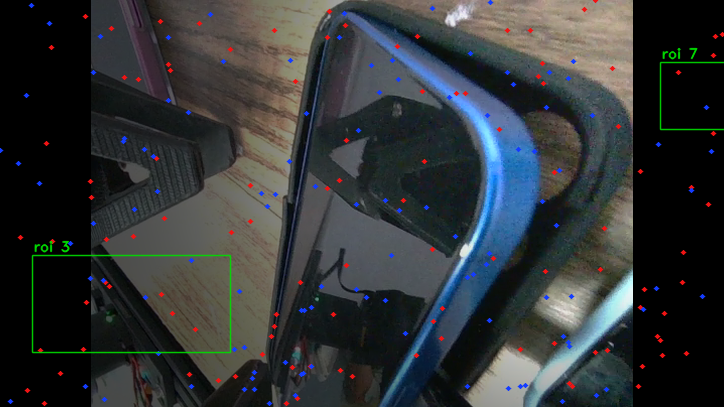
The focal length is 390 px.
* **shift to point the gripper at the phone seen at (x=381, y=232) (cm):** right by 0.8, up by 4.2
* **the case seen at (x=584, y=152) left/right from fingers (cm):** right by 4.4
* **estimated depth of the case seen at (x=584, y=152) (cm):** 7.0
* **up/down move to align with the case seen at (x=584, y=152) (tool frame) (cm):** up by 5.6
